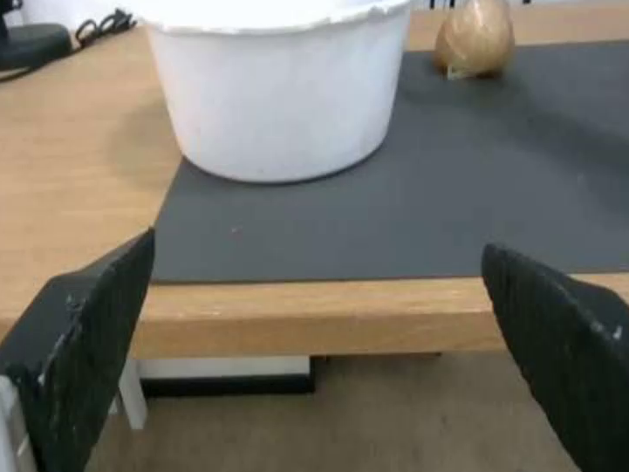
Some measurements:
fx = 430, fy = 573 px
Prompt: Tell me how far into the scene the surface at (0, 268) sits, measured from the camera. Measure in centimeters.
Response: Close to 27.3 cm.

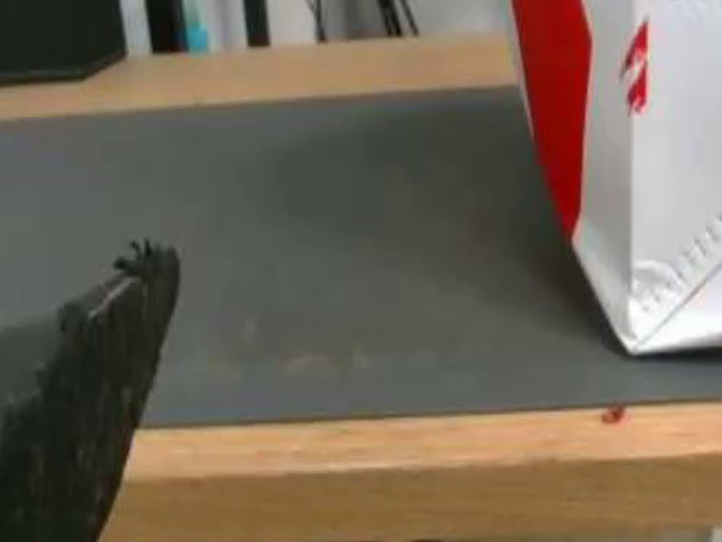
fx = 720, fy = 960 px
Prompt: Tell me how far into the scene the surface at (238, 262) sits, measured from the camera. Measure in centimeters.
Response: Close to 37.7 cm.

